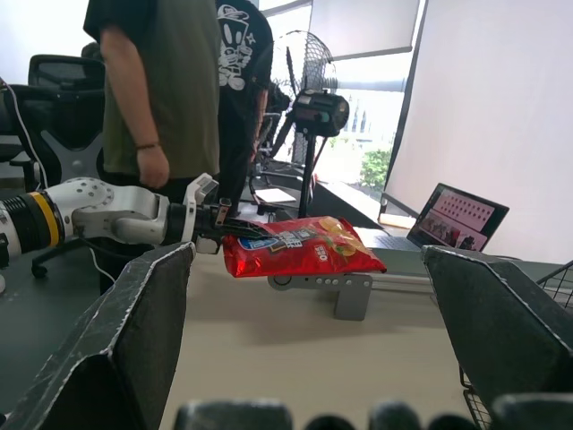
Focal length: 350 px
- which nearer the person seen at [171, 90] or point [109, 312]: Point [109, 312].
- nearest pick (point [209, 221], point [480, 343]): Point [480, 343].
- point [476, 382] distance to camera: 7.8 cm.
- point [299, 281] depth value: 44.1 cm.
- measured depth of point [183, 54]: 89.0 cm.
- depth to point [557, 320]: 6.1 cm.
